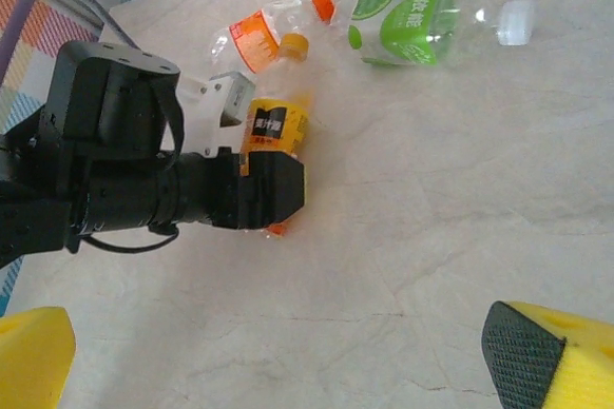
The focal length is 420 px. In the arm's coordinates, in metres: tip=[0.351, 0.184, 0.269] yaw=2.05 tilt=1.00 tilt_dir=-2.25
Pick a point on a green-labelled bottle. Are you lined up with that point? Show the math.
Green-labelled bottle: pixel (414, 20)
Going straight down, the gripper lands at: (472, 345)
Gap right in the image ~ 0.012 m (as if seen from straight overhead; perspective puts the point's pixel left of the landing spot)
Gap up in the image ~ 0.240 m
Image right, in the arm's axes = (cos(yaw), sin(yaw)) = (cos(2.05), sin(2.05)) = (-0.461, 0.887)
Image up, in the arm's axes = (-sin(yaw), cos(yaw)) = (-0.887, -0.461)
Move = gap right * image right + gap up * image up = 0.012 * (-0.461, 0.887) + 0.240 * (-0.887, -0.461) = (-0.218, -0.100) m
Goal = tip + move = (0.351, 0.184) + (-0.218, -0.100) = (0.133, 0.084) m
Distance to move = sqrt((-0.218)**2 + (-0.100)**2) = 0.240 m
Lined up (within 0.02 m)? 0.240 >= 0.02, so no
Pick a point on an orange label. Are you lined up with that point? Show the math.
Orange label: pixel (250, 34)
Going straight down, the gripper lands at: (472, 345)
Gap right in the image ~ -0.153 m
Gap up in the image ~ 0.311 m
Image right, in the arm's axes = (cos(yaw), sin(yaw)) = (cos(2.05), sin(2.05)) = (-0.461, 0.887)
Image up, in the arm's axes = (-sin(yaw), cos(yaw)) = (-0.887, -0.461)
Move = gap right * image right + gap up * image up = -0.153 * (-0.461, 0.887) + 0.311 * (-0.887, -0.461) = (-0.205, -0.279) m
Goal = tip + move = (0.351, 0.184) + (-0.205, -0.279) = (0.146, -0.095) m
Distance to move = sqrt((-0.205)**2 + (-0.279)**2) = 0.346 m
Lined up (within 0.02 m)? 0.346 >= 0.02, so no
